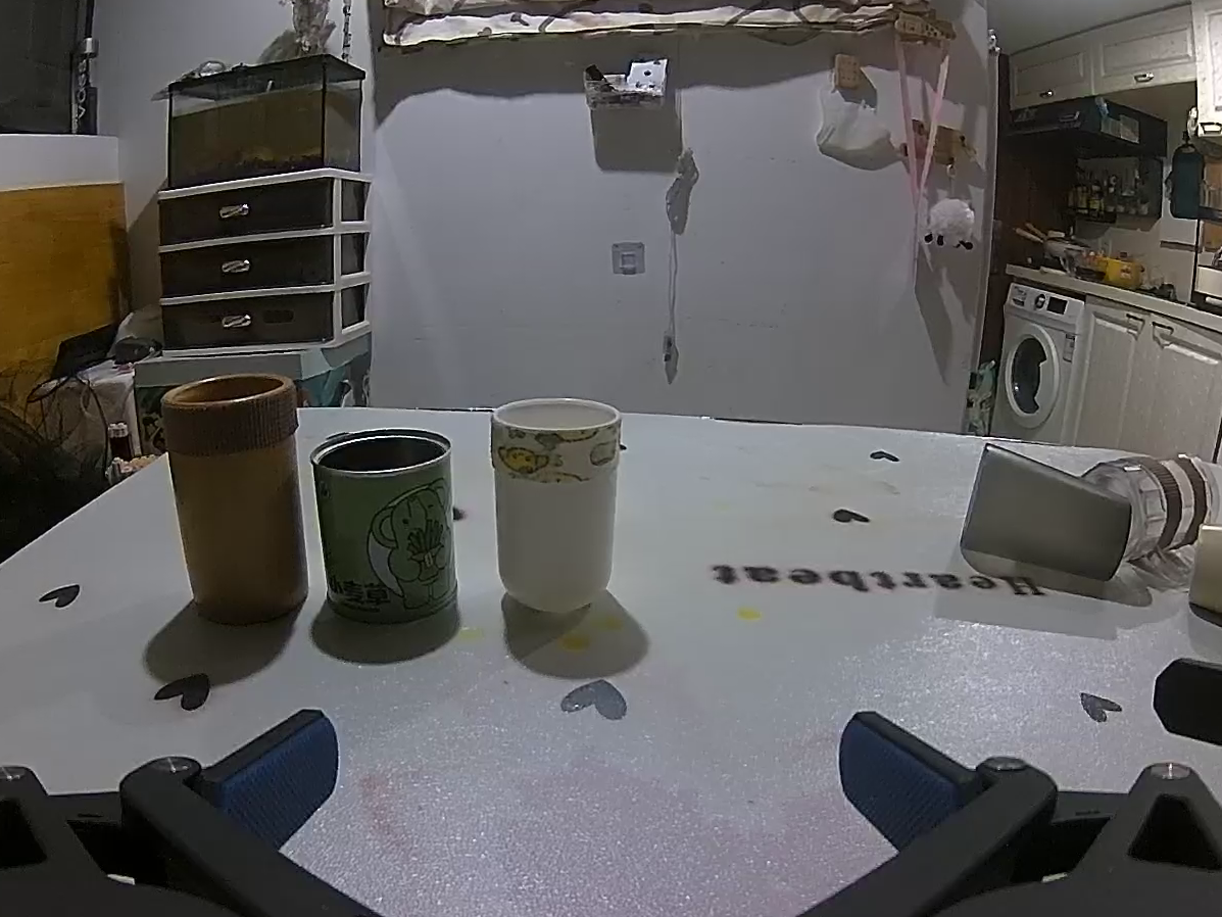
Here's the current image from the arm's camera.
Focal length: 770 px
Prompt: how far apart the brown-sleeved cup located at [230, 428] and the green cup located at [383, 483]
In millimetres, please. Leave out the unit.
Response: 80

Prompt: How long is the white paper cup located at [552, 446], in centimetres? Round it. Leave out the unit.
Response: 11

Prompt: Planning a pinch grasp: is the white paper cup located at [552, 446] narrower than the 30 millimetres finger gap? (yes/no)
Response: no

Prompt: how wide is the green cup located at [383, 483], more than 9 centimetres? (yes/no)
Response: no

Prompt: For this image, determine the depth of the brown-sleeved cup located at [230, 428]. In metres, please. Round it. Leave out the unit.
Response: 0.33

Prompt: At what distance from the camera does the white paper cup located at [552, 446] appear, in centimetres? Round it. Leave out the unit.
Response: 35

